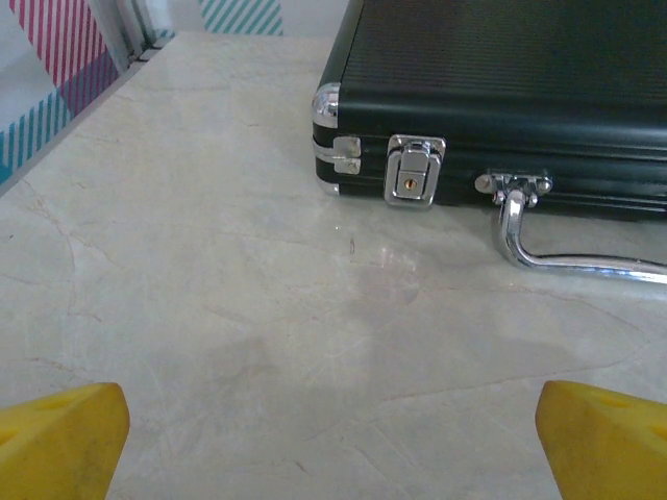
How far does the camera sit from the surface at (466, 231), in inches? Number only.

8.6

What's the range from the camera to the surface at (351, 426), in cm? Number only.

15.6

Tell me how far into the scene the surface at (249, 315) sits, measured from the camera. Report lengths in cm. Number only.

19.1

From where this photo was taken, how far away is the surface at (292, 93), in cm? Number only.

32.6

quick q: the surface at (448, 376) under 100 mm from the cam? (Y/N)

N

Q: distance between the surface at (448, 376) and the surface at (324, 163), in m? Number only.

0.120

